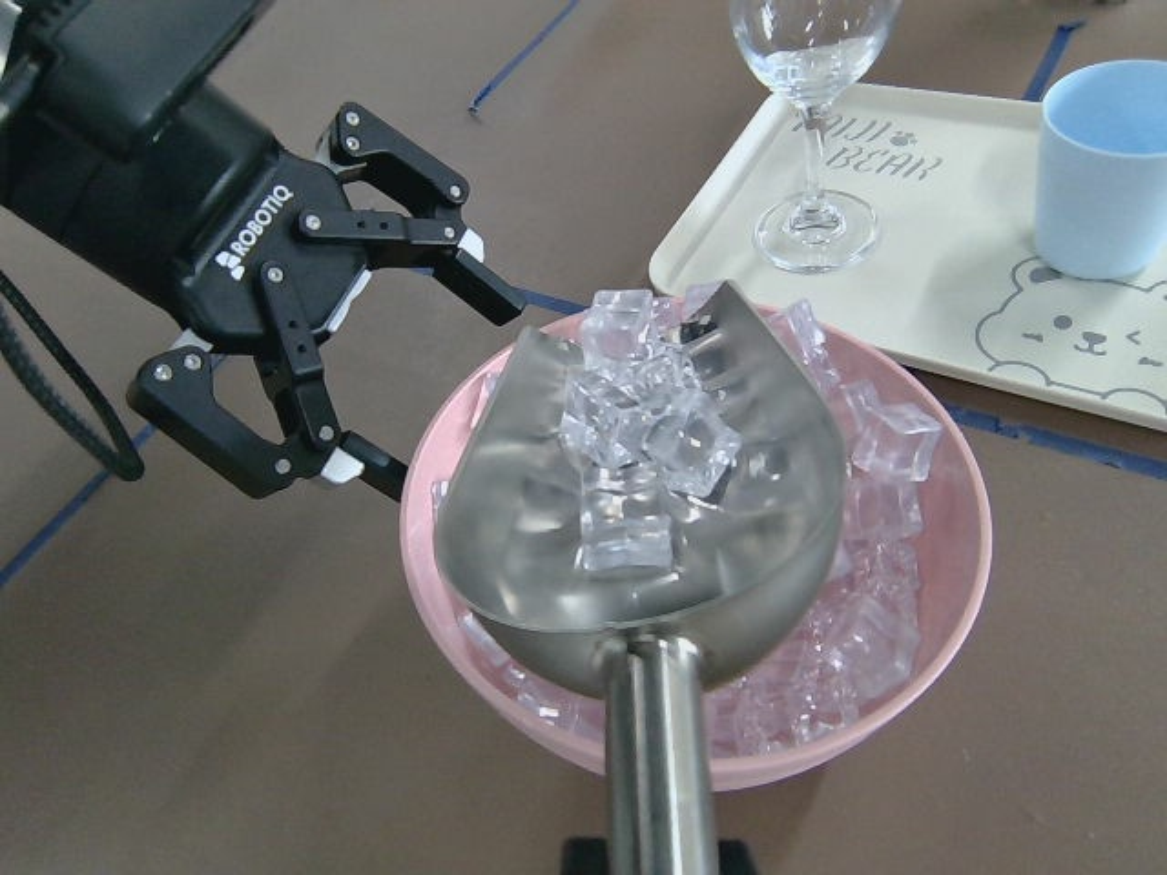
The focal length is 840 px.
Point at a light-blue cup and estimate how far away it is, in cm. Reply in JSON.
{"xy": [1104, 164], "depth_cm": 38.1}
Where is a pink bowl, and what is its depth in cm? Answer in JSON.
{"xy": [949, 622], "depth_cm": 26.0}
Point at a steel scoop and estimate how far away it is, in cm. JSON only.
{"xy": [766, 529], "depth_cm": 15.8}
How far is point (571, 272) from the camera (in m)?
0.534
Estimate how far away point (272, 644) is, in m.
0.411
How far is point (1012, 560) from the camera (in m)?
0.357
